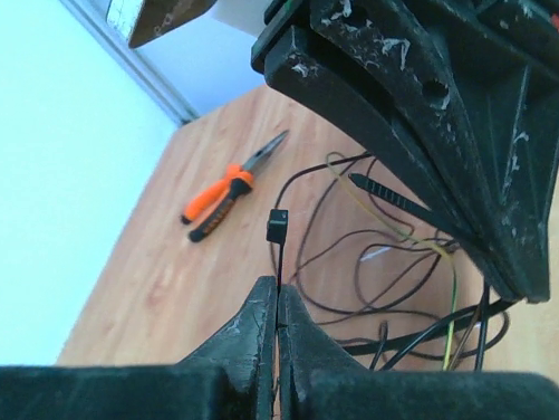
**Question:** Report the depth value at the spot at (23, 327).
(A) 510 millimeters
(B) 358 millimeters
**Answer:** A

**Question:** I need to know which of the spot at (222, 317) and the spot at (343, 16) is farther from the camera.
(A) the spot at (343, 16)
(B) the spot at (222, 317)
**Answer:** B

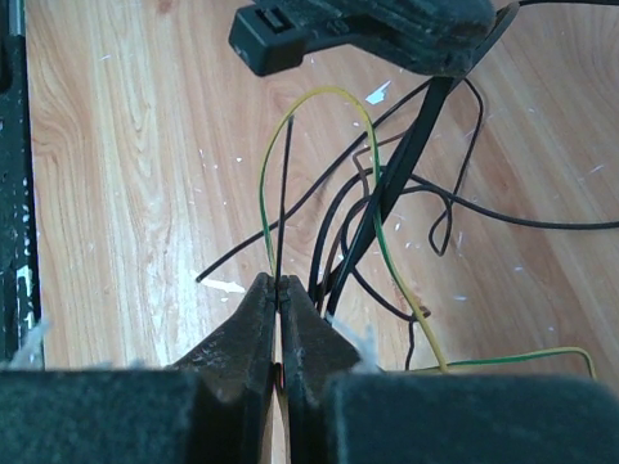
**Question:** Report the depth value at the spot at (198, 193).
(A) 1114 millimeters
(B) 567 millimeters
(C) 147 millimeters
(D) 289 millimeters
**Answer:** D

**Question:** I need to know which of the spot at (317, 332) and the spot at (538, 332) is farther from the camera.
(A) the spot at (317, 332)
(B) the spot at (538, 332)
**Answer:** B

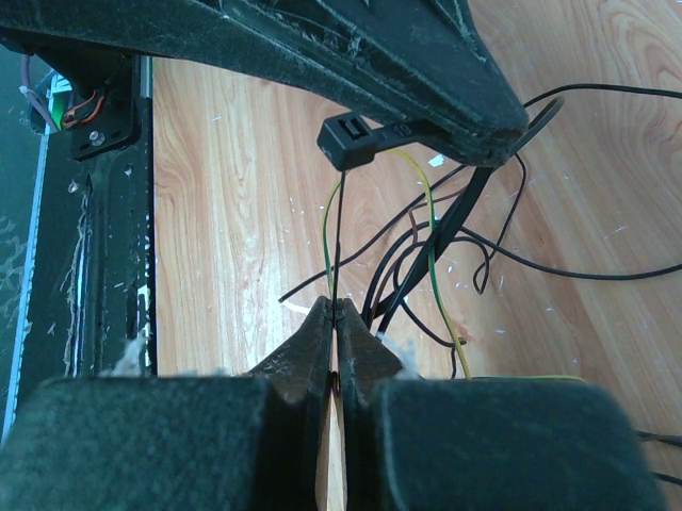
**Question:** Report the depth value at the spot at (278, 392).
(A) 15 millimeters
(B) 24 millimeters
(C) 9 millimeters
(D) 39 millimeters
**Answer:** D

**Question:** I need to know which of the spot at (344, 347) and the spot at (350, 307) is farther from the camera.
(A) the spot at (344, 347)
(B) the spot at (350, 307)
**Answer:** B

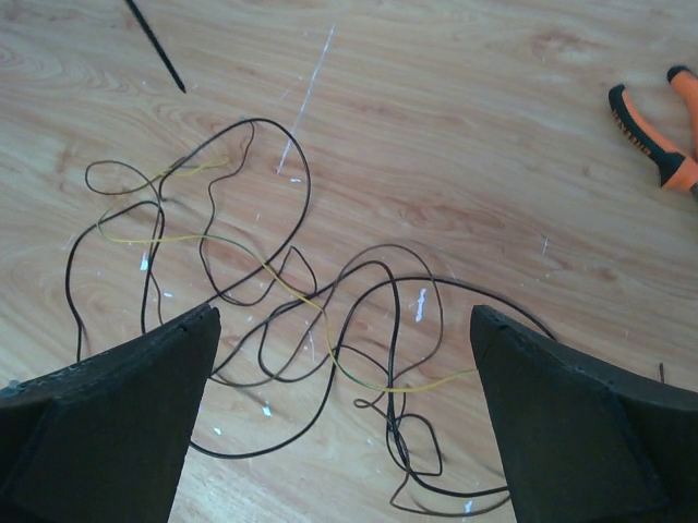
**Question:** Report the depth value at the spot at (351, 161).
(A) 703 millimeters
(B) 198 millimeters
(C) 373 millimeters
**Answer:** C

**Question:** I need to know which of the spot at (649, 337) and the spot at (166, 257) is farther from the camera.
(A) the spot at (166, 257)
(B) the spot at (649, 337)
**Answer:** A

